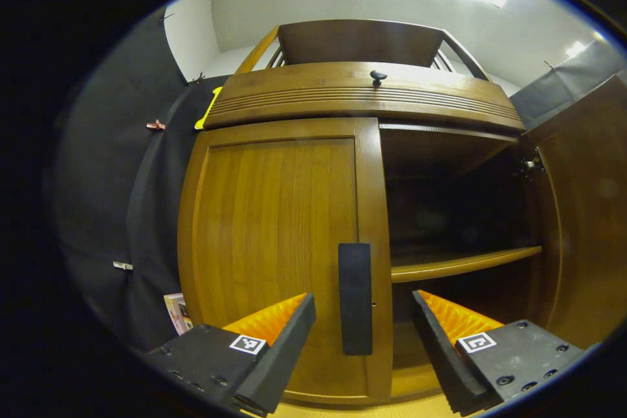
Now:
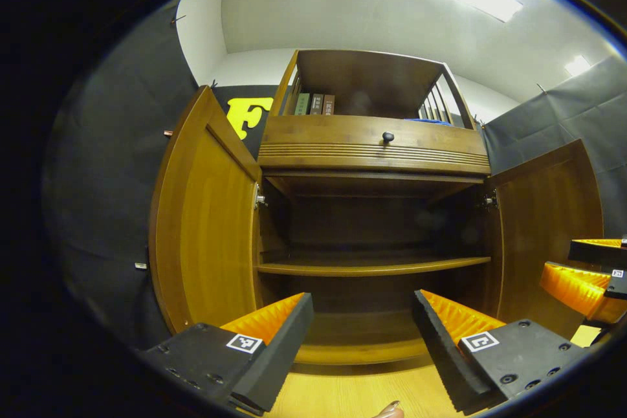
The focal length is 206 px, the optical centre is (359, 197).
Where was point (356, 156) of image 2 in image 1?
[334, 99]
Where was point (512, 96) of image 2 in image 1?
[518, 84]
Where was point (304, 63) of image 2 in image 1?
[287, 37]
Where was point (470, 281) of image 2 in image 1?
[507, 285]
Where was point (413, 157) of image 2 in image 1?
[418, 101]
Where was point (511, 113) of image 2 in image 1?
[523, 92]
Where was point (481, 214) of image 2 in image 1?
[520, 191]
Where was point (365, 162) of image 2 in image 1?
[347, 106]
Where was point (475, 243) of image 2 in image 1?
[517, 231]
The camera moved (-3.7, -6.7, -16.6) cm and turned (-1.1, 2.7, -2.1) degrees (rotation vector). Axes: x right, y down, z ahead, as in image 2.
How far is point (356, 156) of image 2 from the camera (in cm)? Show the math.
Match in image 1: (334, 99)
Lens distortion: too large to triangulate
Depth ≈ 42.6 cm
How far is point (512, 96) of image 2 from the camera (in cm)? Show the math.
Match in image 1: (518, 84)
Lens distortion: too large to triangulate
Depth ≈ 188.8 cm
